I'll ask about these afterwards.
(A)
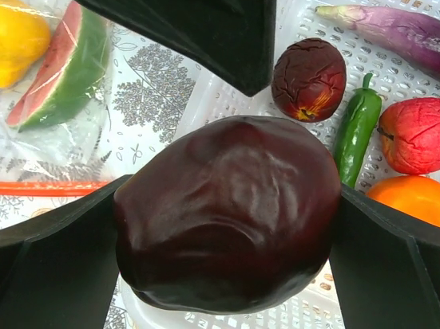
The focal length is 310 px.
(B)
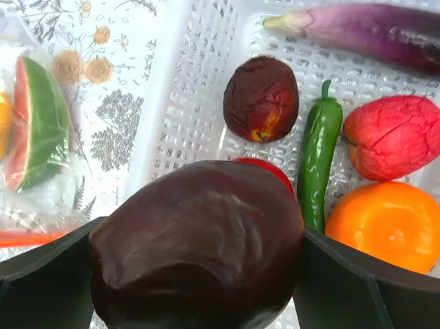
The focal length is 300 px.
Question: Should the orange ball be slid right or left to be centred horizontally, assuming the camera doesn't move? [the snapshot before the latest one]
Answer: left

